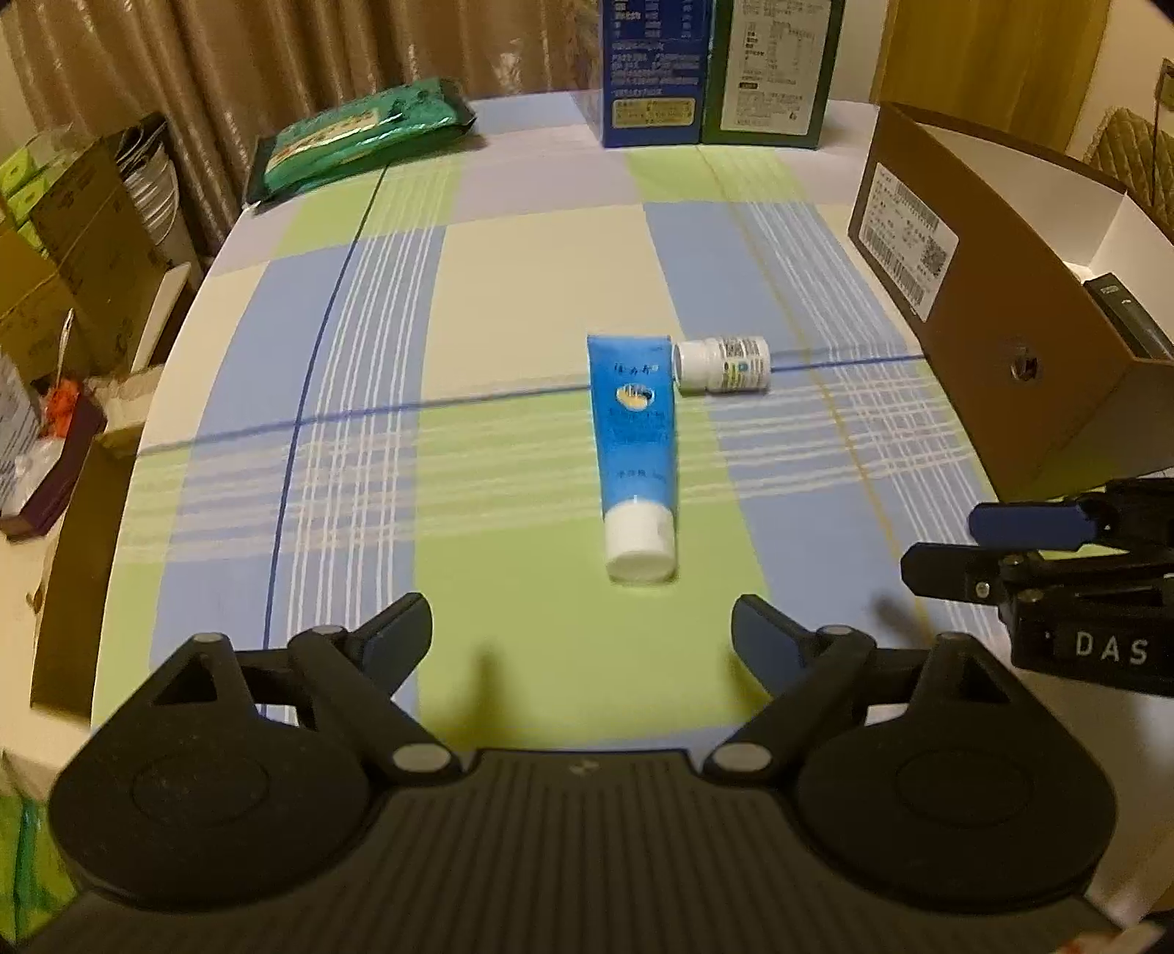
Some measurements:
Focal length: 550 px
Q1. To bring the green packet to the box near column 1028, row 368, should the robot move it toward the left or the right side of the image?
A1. right

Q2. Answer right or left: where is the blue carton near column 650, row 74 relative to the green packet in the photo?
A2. right

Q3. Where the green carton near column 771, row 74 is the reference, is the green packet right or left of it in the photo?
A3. left

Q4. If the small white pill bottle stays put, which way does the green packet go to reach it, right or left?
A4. right

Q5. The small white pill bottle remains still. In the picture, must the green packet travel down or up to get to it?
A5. down

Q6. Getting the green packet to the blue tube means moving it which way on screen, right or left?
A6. right

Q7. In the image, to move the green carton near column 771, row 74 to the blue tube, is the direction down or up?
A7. down

